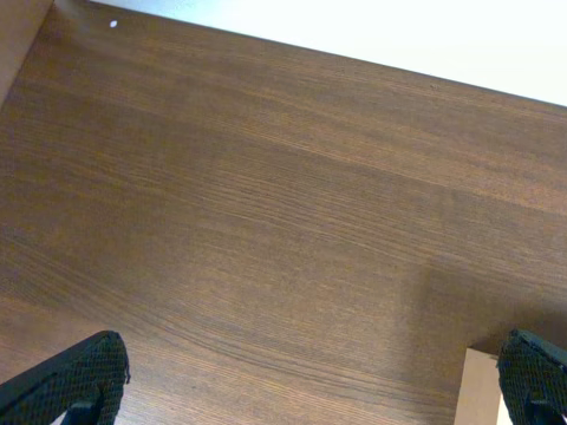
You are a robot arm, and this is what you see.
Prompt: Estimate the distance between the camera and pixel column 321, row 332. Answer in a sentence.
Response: Relative to the camera, pixel column 321, row 332 sits at a depth of 44.8 centimetres.

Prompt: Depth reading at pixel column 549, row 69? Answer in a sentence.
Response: As far as I can tell, pixel column 549, row 69 is 42.4 centimetres from the camera.

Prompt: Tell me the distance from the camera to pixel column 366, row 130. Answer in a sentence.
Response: Pixel column 366, row 130 appears at a camera distance of 49.7 centimetres.

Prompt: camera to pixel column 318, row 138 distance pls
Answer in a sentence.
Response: Measured from the camera, pixel column 318, row 138 is 50.3 centimetres away.

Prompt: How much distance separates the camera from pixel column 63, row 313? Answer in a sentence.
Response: From the lens, pixel column 63, row 313 is about 49.2 centimetres away.

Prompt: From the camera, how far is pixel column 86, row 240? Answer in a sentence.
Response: The distance from the camera to pixel column 86, row 240 comes out to 50.9 centimetres.

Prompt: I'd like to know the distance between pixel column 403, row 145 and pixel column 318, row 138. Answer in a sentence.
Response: Taking depth into account, pixel column 403, row 145 and pixel column 318, row 138 are 11.1 centimetres apart.

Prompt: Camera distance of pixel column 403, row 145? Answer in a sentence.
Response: Pixel column 403, row 145 sits 48.7 centimetres from the camera.

